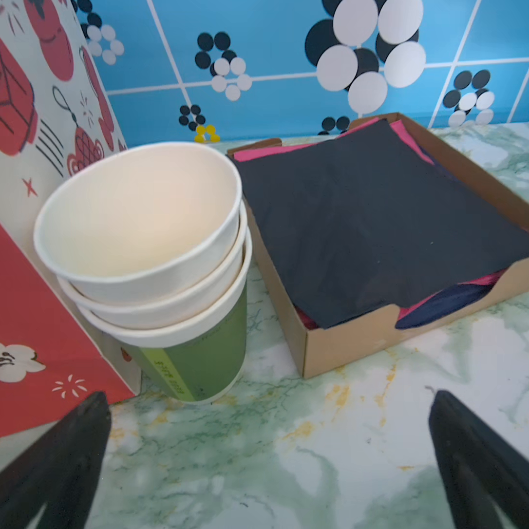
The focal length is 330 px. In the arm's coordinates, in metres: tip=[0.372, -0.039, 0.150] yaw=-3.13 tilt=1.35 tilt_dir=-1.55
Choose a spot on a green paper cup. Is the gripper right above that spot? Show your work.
Green paper cup: at (204, 352)
Going straight down, the gripper lands at: (272, 520)
Offset right in the image ≈ -0.031 m
Offset up in the image ≈ 0.048 m
Image right, in the arm's axes = (cos(yaw), sin(yaw)) = (cos(-3.13), sin(-3.13)) = (-1.000, -0.012)
Image up, in the arm's axes = (-sin(yaw), cos(yaw)) = (0.012, -1.000)
Move = offset right * image right + offset up * image up = -0.031 * (-1.000, -0.012) + 0.048 * (0.012, -1.000) = (0.032, -0.048) m
New position = tip + move = (0.372, -0.039) + (0.032, -0.048) = (0.404, -0.087) m
Length of the move = sqrt(0.032^2 + (-0.048)^2) = 0.058 m
Lined up (within 0.02 m)? 0.058 >= 0.02, so no
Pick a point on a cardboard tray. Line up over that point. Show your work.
Cardboard tray: at (351, 349)
Going straight down, the gripper lands at: (272, 520)
Offset right in the image ≈ 0.056 m
Offset up in the image ≈ 0.078 m
Image right, in the arm's axes = (cos(yaw), sin(yaw)) = (cos(-3.13), sin(-3.13)) = (-1.000, -0.012)
Image up, in the arm's axes = (-sin(yaw), cos(yaw)) = (0.012, -1.000)
Move = offset right * image right + offset up * image up = 0.056 * (-1.000, -0.012) + 0.078 * (0.012, -1.000) = (-0.055, -0.079) m
New position = tip + move = (0.372, -0.039) + (-0.055, -0.079) = (0.317, -0.118) m
Length of the move = sqrt((-0.055)^2 + (-0.079)^2) = 0.096 m
Lined up before moving (within 0.02 m)? 0.096 >= 0.02, so no
